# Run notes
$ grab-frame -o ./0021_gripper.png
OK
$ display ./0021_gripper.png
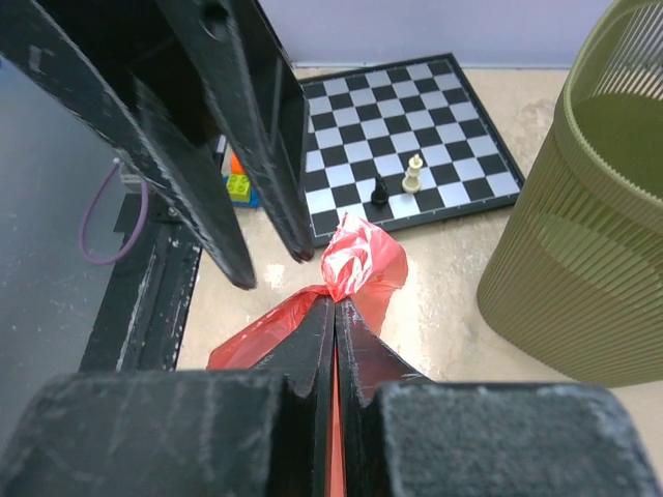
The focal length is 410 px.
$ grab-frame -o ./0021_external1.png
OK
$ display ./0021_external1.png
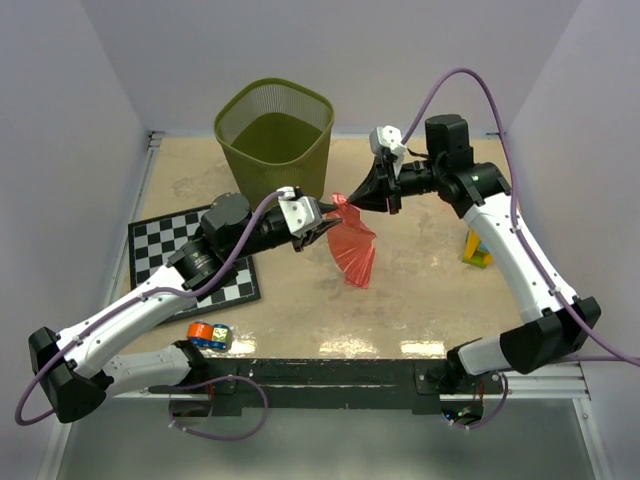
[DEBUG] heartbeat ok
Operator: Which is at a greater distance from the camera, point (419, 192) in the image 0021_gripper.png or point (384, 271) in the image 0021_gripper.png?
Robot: Point (419, 192) in the image 0021_gripper.png
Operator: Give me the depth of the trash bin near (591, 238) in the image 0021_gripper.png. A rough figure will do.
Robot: 269 millimetres
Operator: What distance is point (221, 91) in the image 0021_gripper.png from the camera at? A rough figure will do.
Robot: 127 millimetres
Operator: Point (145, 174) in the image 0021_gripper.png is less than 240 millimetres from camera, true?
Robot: Yep
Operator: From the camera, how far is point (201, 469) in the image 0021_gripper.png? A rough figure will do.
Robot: 29 millimetres
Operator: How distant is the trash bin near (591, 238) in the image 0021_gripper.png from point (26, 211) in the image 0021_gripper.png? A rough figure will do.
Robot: 699 millimetres
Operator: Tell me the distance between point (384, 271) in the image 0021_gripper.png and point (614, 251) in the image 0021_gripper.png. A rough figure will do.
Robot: 196 millimetres
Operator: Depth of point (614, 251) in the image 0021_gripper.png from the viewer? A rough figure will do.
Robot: 260 millimetres
